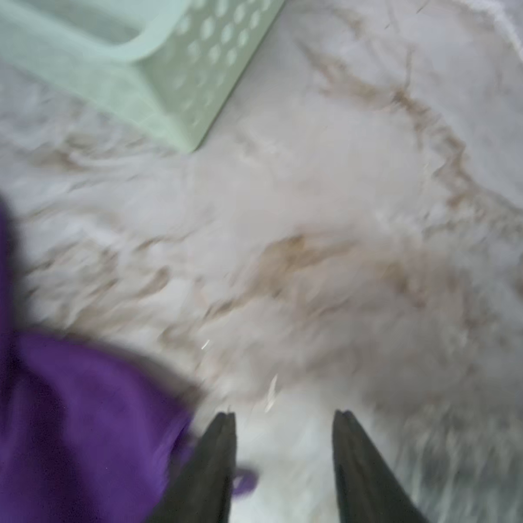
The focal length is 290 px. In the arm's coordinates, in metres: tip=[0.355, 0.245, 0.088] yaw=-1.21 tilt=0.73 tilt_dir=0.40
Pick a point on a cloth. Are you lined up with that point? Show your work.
Cloth: at (23, 427)
Going straight down, the gripper lands at: (292, 392)
Error right in the image ~ -0.143 m
Error up in the image ~ -0.017 m
Image right, in the arm's axes = (cos(yaw), sin(yaw)) = (cos(-1.21), sin(-1.21)) = (0.353, -0.936)
Image up, in the arm's axes = (-sin(yaw), cos(yaw)) = (0.936, 0.353)
Move = error right * image right + error up * image up = -0.143 * (0.353, -0.936) + (-0.017) * (0.936, 0.353) = (-0.066, 0.128) m
Target = tip + move = (0.355, 0.245) + (-0.066, 0.128) = (0.289, 0.373) m
Distance to move = sqrt((-0.066)**2 + 0.128**2) = 0.144 m
Lined up (within 0.02 m)? 0.144 >= 0.02, so no
